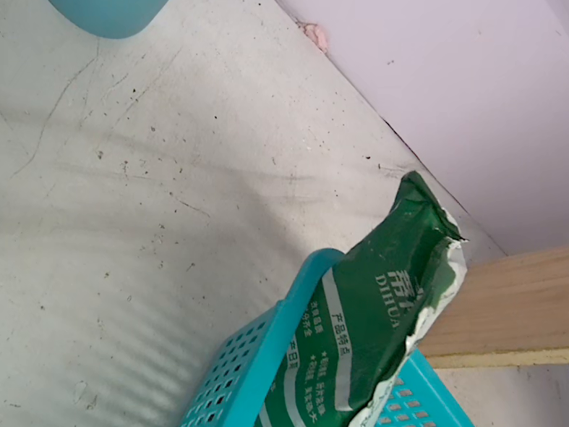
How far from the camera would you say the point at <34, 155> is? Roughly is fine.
28 centimetres.
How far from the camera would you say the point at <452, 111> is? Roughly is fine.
60 centimetres.
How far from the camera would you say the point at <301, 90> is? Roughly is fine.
51 centimetres.
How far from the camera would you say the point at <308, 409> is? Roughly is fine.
24 centimetres.
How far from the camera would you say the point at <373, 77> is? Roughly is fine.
58 centimetres.
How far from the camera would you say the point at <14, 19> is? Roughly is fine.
29 centimetres.
